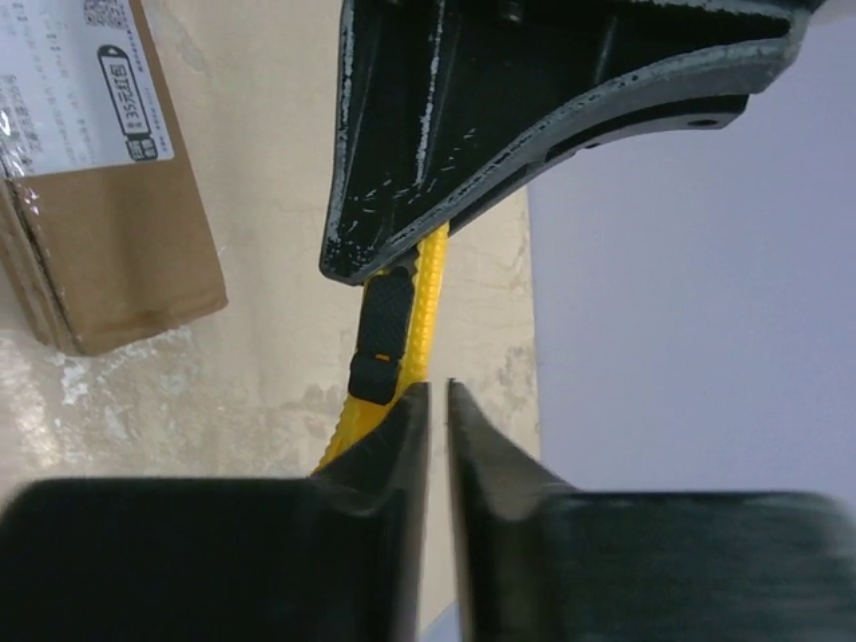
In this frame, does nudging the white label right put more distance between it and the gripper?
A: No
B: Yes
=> A
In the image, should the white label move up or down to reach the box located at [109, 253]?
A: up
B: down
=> B
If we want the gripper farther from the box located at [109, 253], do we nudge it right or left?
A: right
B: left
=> A
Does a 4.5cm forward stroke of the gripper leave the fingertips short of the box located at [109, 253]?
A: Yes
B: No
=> A
